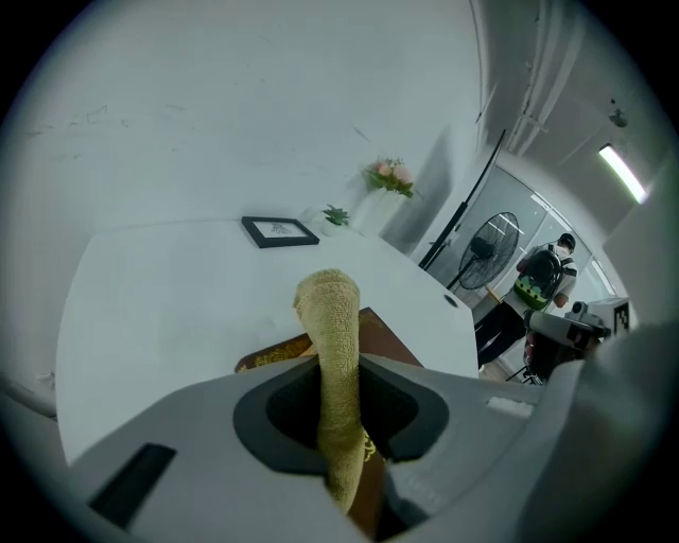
nearest to cam (pixel (354, 384)|pixel (203, 192)) = pixel (354, 384)
point-to-point distance pixel (354, 150)–pixel (472, 221) = 282.1 centimeters
pixel (472, 221) camera depth = 216.0 centimeters
distance camera to pixel (388, 379) = 6.7 centimeters
